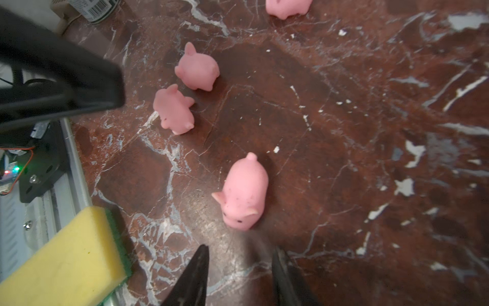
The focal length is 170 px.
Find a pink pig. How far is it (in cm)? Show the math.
Location: (240, 199)
Endpoints: (224, 221), (263, 167)
Size in pixels = √((263 − 224)² + (221 − 167)²) = 67 px
Real size ≈ 4.4 cm
Depth = focal length × real size ÷ size in pixels = 170 × 4.4 ÷ 67 = 11.2 cm
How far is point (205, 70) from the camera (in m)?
0.161
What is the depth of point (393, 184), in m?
0.110
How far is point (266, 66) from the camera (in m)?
0.167
